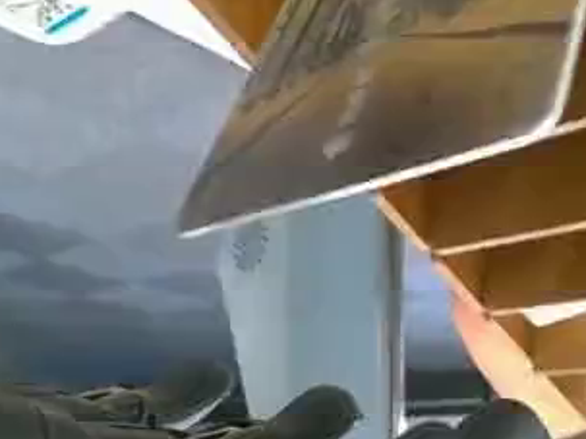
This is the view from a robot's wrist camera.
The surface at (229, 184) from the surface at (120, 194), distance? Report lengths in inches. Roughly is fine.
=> Approximately 101 inches
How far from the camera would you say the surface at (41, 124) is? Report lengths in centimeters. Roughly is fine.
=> Approximately 212 centimeters
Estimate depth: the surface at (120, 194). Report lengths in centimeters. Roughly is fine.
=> Approximately 261 centimeters
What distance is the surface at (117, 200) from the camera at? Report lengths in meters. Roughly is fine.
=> Approximately 2.67 meters
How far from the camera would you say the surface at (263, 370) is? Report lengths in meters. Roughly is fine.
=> Approximately 1.31 meters
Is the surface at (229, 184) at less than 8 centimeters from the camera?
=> No
